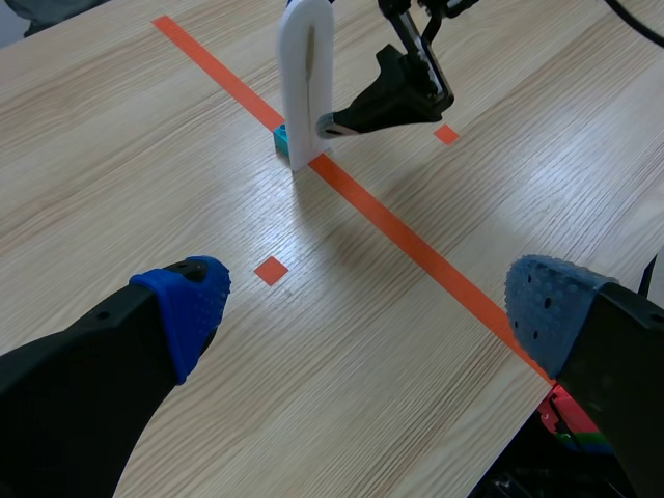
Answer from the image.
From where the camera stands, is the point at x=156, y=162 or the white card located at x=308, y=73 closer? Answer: the white card located at x=308, y=73
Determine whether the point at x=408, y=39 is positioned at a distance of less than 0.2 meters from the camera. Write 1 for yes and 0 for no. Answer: 0
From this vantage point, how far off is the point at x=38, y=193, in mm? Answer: 353 millimeters
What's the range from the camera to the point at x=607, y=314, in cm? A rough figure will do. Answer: 8 centimeters
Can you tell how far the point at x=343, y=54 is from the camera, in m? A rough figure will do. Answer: 0.44 meters
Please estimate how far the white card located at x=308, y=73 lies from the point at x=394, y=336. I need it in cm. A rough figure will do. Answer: 20 centimeters
